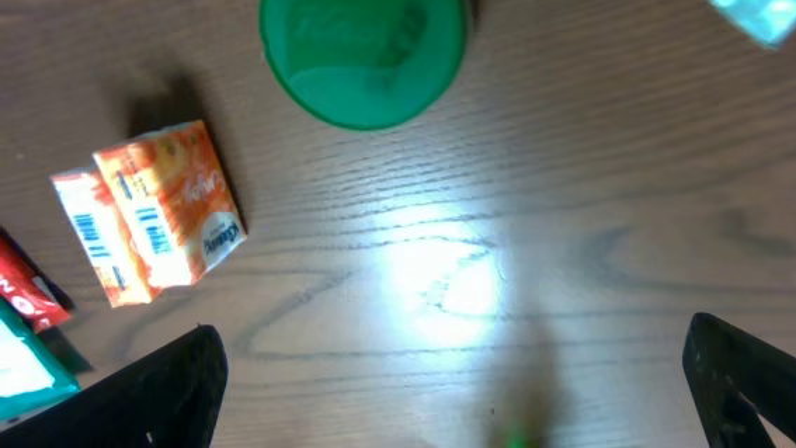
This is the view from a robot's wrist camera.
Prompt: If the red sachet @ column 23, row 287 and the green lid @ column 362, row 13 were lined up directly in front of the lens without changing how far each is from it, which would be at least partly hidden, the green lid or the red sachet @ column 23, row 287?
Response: The red sachet.

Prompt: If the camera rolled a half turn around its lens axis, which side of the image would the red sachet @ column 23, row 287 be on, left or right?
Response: Right.

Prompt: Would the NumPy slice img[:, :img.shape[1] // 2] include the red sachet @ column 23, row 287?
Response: Yes.

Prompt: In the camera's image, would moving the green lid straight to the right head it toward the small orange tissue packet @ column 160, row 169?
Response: No.

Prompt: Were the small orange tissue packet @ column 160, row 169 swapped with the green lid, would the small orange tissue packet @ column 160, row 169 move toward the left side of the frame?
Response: No.

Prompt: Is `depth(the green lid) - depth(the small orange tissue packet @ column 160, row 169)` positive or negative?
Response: Negative.

